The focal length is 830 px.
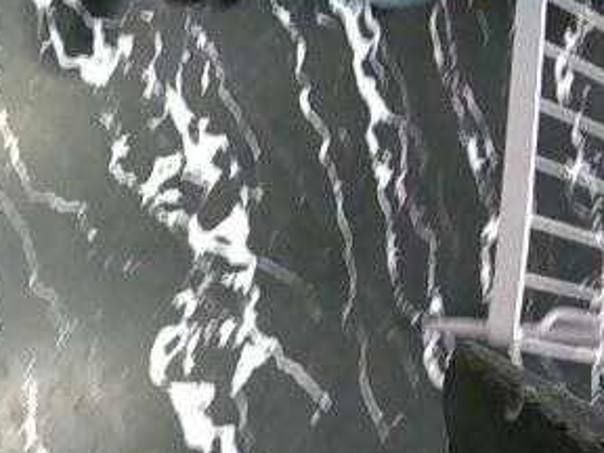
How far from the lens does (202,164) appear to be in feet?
1.033

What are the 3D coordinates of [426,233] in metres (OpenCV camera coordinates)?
(0.057, 0.004, 0.396)

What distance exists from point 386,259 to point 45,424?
17.4cm

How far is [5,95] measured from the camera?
0.867 ft

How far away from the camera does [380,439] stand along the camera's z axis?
1.219 feet

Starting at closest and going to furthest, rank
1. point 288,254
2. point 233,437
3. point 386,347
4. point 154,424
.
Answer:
point 154,424 < point 233,437 < point 288,254 < point 386,347

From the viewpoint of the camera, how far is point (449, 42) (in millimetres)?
412

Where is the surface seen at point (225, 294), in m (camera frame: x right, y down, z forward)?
(-0.030, 0.027, 0.319)

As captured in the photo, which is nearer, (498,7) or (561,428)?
(561,428)

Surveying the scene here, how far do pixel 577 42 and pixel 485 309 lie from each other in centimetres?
16.9

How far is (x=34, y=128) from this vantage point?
27.1 centimetres

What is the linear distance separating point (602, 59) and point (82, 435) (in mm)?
374

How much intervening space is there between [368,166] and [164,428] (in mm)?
148

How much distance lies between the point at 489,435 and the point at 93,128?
20.0cm

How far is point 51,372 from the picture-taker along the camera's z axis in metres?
0.271

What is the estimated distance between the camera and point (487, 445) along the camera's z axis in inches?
4.98

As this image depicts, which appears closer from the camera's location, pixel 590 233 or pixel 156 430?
pixel 156 430

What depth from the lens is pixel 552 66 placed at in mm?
467

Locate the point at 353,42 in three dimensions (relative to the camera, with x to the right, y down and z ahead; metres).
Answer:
(0.022, -0.080, 0.369)

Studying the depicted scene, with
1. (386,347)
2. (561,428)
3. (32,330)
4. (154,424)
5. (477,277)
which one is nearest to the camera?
(561,428)

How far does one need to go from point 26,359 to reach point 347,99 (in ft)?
0.589

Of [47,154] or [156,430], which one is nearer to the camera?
[47,154]

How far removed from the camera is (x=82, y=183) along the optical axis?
28.2 cm
